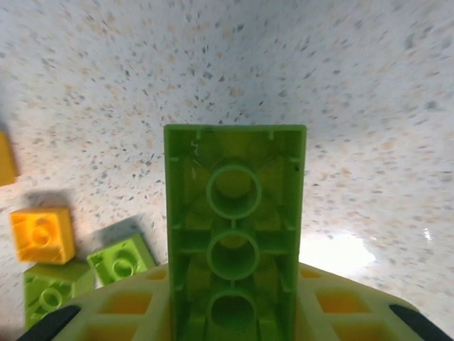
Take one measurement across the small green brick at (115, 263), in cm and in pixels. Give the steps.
Real span ≈ 3.3 cm
Edge pixels: (95, 272), (147, 249)
Apparent span = √((147 − 95)² + (272 − 249)²) = 57 px
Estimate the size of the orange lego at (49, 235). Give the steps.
Real span ≈ 3.4 cm
Edge pixels: (15, 240), (72, 232)
Apparent span = √((72 − 15)² + (240 − 232)²) = 58 px
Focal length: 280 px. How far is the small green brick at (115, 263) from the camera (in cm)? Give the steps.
Distance from the camera = focal length × real span ÷ apparent span = 280 × 3.3 ÷ 57 = 16.2 cm
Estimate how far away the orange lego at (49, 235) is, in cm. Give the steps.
Distance from the camera = focal length × real span ÷ apparent span = 280 × 3.4 ÷ 58 = 16.4 cm
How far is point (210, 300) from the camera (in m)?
0.074
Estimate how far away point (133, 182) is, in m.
0.162
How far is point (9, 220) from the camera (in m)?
0.178
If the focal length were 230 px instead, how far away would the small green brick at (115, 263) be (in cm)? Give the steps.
Distance from the camera = focal length × real span ÷ apparent span = 230 × 3.3 ÷ 57 = 13.3 cm
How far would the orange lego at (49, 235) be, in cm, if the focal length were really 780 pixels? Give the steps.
Distance from the camera = focal length × real span ÷ apparent span = 780 × 3.4 ÷ 58 = 45.7 cm
